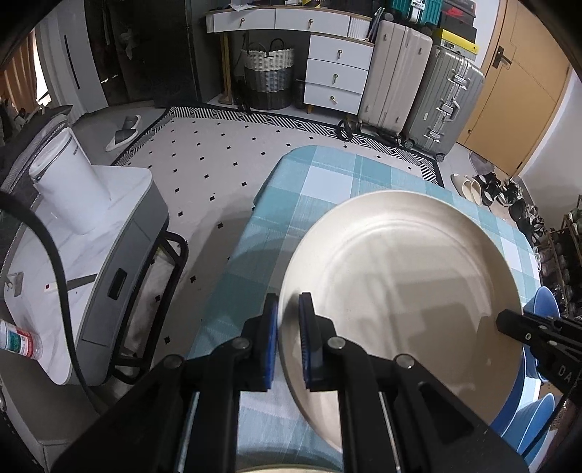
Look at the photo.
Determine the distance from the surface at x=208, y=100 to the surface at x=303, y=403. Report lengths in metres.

1.804 m

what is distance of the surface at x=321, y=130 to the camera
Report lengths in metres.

1.198 m

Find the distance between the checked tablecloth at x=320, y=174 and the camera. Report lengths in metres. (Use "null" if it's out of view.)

0.360 m

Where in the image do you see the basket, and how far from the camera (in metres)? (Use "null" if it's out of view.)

x=269, y=73, 1.062 m

